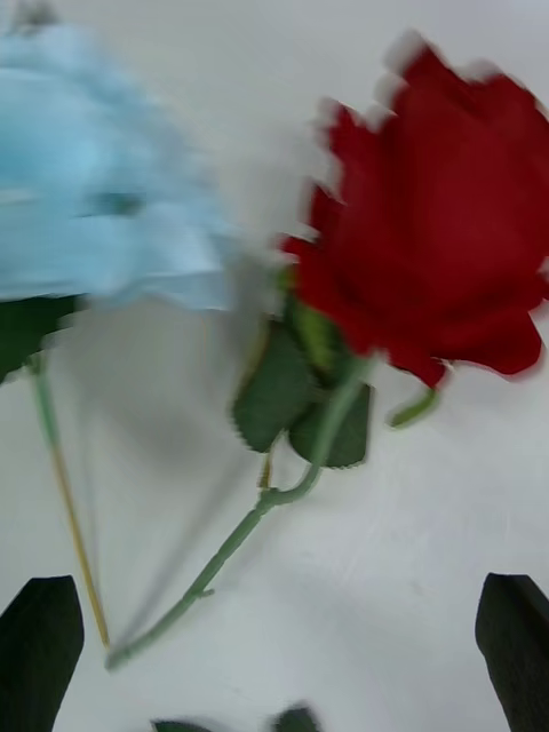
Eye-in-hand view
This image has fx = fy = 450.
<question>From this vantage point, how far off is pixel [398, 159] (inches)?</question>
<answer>4.0 in</answer>
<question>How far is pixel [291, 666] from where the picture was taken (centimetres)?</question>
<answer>22.3 cm</answer>
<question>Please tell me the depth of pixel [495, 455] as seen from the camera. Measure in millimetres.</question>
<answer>172 mm</answer>
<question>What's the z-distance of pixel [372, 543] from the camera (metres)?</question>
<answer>0.195 m</answer>
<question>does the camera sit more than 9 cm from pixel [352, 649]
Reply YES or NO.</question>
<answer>YES</answer>
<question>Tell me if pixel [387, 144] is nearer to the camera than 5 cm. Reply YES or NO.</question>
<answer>NO</answer>
